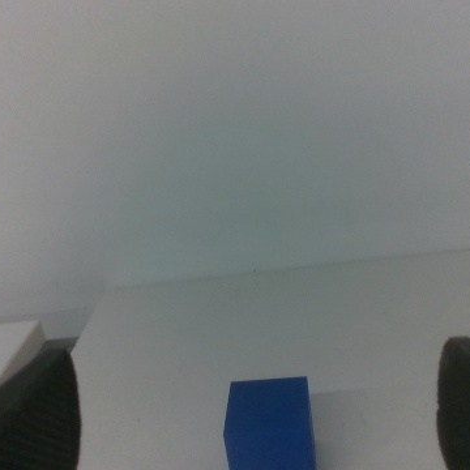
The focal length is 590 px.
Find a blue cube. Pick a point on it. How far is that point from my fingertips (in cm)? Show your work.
Where the fingertips would meet: at (258, 389), depth ≈ 11.9 cm
Blue cube: at (269, 435), depth ≈ 33.6 cm
Forward = object depth - fingertip depth = 33.6 - 11.9 = 21.7 cm
Right of the fingertips ≈ 1.4 cm
Down from the fingertips ≈ 8.2 cm
Straight-line distance = sqrt(forward^2 + right^2 + down^2) = sqrt(21.7^2 + 1.4^2 + 8.2^2) = 23.2 cm
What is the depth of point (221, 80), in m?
0.571
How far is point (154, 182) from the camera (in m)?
0.613
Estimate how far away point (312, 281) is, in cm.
61.4
